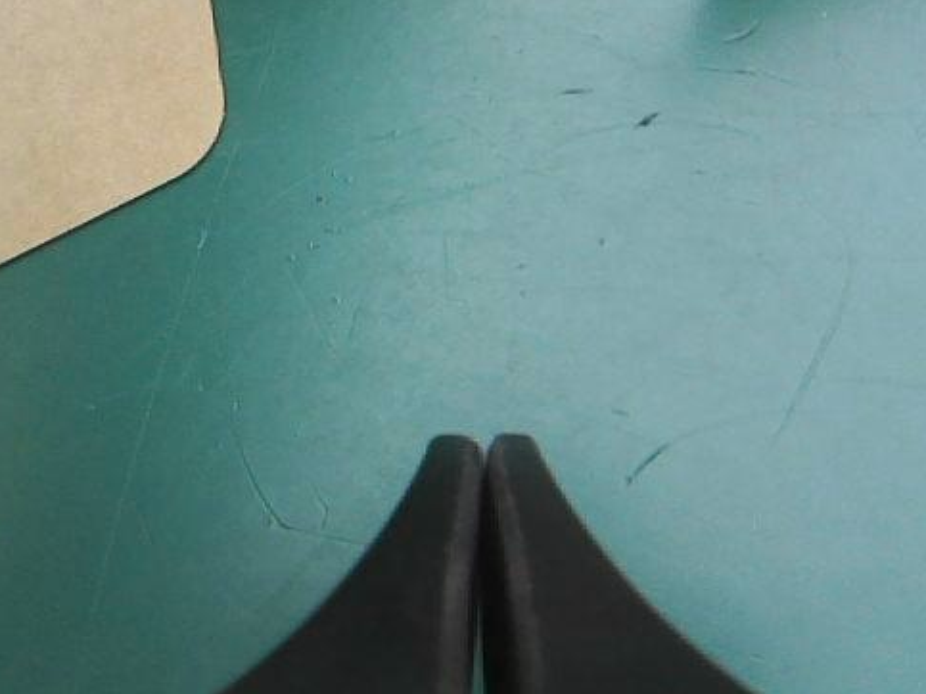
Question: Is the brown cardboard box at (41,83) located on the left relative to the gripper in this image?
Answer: yep

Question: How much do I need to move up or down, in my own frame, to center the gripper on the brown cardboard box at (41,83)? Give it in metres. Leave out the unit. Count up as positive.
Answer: 0.031

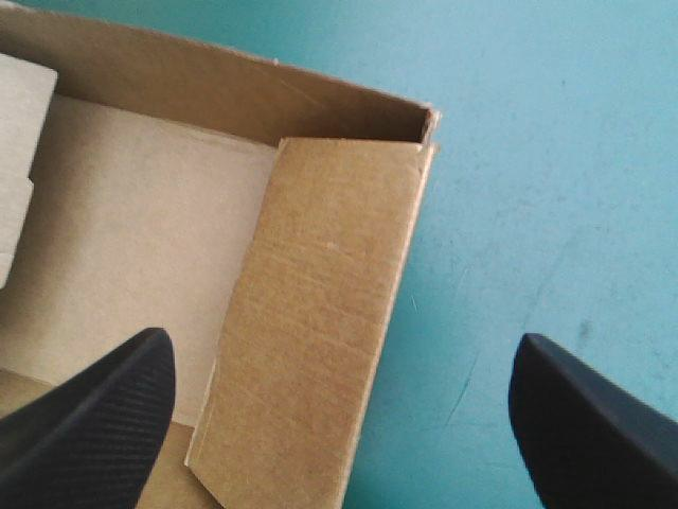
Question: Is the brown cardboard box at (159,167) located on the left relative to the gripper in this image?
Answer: yep

